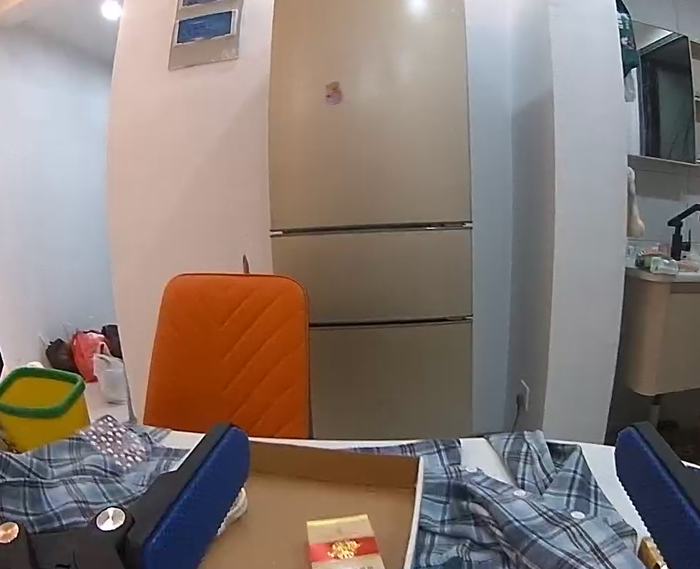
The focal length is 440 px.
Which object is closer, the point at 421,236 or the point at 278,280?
the point at 278,280

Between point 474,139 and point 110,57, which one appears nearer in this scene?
point 474,139

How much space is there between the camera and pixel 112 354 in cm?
257.3

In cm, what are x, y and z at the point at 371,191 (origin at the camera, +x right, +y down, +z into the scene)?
(5.1, -23.2, 108.6)

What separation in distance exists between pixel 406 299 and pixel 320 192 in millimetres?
352

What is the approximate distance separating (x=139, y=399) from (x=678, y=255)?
2.446 m

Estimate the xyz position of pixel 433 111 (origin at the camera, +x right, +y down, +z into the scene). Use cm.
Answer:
(19.7, -43.9, 103.7)

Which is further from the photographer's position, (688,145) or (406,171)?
(688,145)

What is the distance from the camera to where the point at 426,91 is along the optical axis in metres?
1.030

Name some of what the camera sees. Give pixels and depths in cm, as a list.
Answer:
- plaid shirt (528, 566): 25.9 cm

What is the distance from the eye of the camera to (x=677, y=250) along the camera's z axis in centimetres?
139.3

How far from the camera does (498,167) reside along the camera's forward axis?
5.061 ft

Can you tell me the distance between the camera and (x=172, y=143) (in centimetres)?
163.5

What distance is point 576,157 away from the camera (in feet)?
3.551

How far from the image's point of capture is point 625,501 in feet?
1.100

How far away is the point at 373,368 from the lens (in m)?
1.161

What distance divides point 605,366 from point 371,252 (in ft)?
2.617

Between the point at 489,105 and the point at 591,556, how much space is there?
1.576 m
